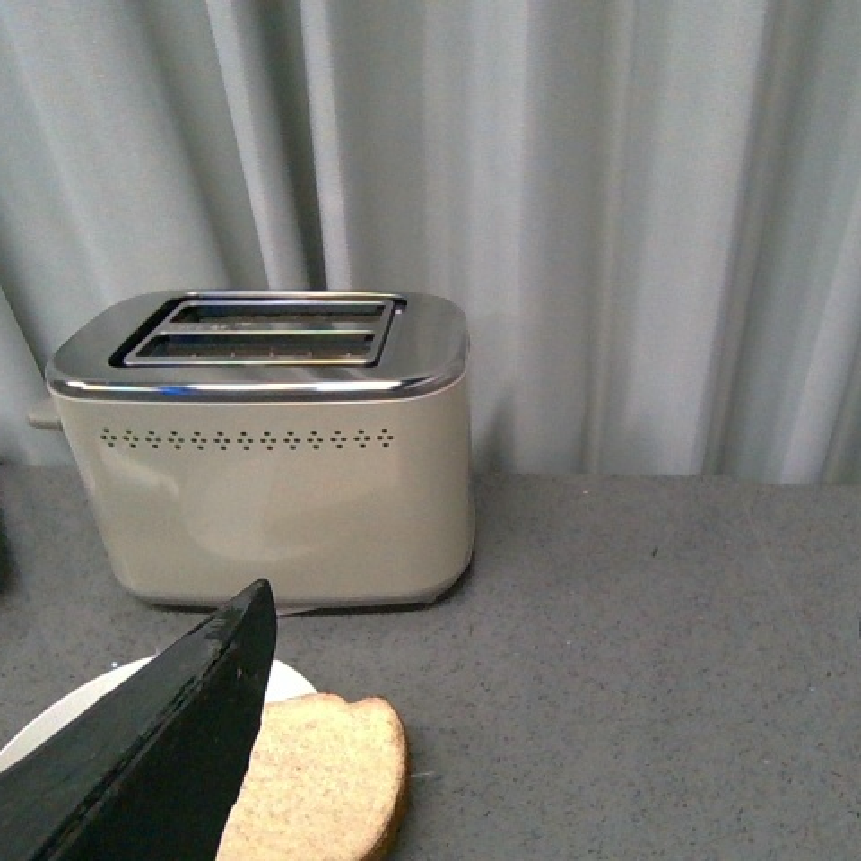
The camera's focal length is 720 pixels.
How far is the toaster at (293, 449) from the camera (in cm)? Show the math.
Actual span ≈ 23.5 cm
Edge pixels: (74, 456), (469, 445)
Apparent span = √((469 − 74)² + (456 − 445)²) = 395 px
Depth = focal length × actual span / apparent span = 720 × 23.5 / 395 = 42.8 cm
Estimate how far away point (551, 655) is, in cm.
45.9
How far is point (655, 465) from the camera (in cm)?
65.9
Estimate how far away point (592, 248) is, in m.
0.589
